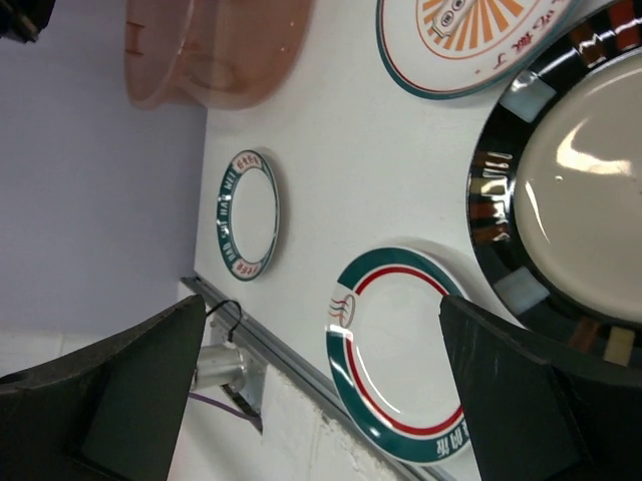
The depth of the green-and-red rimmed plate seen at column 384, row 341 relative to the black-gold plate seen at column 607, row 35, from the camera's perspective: farther.
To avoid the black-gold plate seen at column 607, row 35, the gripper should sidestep left.
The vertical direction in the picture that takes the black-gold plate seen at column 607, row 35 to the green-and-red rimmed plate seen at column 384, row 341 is down.
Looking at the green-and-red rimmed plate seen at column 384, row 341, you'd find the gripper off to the left in this shot.
